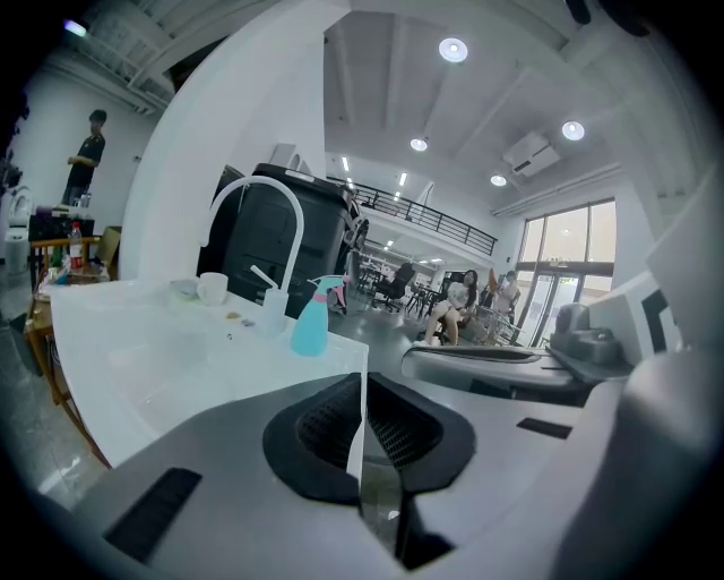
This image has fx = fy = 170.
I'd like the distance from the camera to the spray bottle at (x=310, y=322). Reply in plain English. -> Along the camera's viewing axis, the spray bottle at (x=310, y=322) is 0.365 meters out.
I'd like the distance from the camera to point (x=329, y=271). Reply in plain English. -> Along the camera's viewing axis, point (x=329, y=271) is 0.844 meters out.
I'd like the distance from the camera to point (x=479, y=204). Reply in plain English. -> Along the camera's viewing axis, point (x=479, y=204) is 5.238 meters out.
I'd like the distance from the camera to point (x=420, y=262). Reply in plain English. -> Along the camera's viewing axis, point (x=420, y=262) is 5.764 meters out.
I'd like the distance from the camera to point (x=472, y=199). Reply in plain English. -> Along the camera's viewing axis, point (x=472, y=199) is 5.154 meters out.
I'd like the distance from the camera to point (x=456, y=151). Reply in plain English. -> Along the camera's viewing axis, point (x=456, y=151) is 3.844 meters out.
